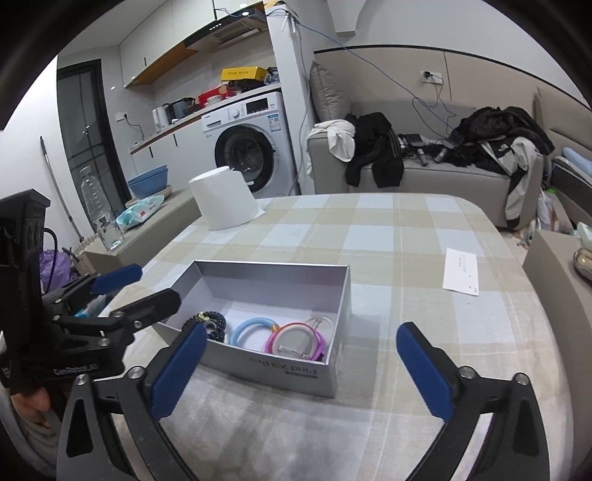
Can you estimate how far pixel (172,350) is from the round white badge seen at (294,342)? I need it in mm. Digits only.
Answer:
134
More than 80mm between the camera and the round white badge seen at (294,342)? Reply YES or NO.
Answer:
YES
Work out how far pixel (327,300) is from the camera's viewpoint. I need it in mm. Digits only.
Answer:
227
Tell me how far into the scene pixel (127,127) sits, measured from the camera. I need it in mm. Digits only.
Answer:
1557
